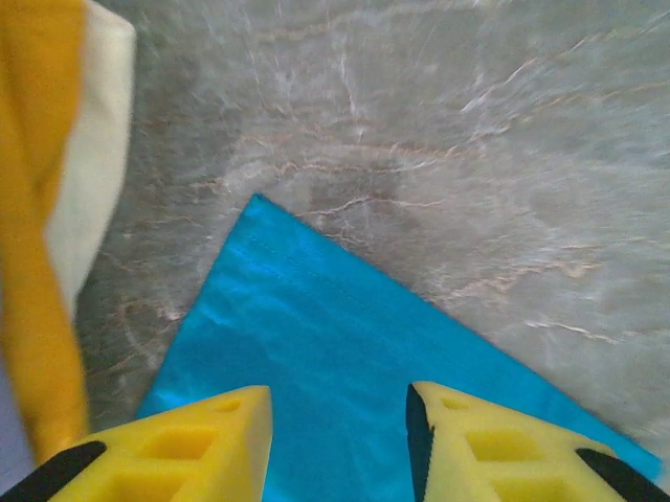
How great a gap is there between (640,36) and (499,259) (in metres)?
0.079

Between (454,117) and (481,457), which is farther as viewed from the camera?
(454,117)

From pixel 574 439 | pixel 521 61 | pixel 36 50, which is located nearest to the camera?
pixel 574 439

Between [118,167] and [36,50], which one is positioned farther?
[118,167]

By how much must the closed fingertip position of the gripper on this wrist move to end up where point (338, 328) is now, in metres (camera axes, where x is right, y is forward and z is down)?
(0.002, 0.047, -0.008)

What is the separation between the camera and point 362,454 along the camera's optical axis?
14.5 cm

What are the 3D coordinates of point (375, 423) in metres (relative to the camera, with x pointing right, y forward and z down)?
(0.016, 0.144, 0.060)

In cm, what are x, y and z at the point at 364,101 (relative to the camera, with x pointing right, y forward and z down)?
(1.1, 13.2, -4.8)

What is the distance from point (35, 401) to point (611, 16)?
204 mm

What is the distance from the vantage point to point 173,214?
140 millimetres

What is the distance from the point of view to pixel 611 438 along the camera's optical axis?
13.7 centimetres

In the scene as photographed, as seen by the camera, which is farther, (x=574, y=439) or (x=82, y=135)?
(x=82, y=135)

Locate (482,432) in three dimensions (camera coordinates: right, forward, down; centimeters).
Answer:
(2.6, 7.0, 3.1)

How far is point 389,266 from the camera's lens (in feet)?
0.454

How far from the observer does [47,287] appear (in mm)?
111

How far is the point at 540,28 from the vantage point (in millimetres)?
126

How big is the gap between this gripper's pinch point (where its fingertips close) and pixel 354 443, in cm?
6.2

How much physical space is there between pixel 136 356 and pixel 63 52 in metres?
0.099

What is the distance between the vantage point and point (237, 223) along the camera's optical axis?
0.455 feet

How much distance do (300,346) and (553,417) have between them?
0.292 feet

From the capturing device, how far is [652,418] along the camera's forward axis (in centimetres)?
14.0

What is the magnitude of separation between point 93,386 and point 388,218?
12.3 cm

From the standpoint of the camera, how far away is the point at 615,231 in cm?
13.3

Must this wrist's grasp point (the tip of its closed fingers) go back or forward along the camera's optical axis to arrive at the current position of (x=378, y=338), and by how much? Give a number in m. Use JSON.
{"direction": "forward", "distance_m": 0.047}

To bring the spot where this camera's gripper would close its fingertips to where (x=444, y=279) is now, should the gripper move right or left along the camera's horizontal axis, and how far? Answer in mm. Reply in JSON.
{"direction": "right", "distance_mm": 37}

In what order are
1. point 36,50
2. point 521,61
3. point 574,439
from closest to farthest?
point 574,439 < point 36,50 < point 521,61

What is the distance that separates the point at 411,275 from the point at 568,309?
0.054m
